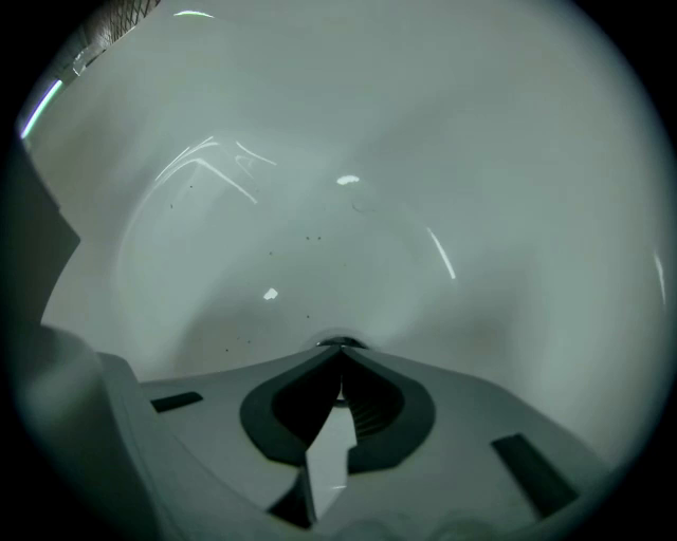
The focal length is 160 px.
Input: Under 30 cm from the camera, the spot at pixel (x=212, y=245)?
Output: Yes
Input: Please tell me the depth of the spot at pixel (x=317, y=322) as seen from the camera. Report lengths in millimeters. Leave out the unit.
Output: 148
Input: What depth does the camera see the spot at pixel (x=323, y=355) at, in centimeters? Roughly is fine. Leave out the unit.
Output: 9
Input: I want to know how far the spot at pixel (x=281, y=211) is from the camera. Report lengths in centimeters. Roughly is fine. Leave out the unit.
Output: 17
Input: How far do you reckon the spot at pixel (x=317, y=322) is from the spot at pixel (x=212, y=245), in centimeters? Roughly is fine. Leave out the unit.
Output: 18
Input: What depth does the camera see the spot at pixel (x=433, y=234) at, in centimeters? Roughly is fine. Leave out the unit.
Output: 13
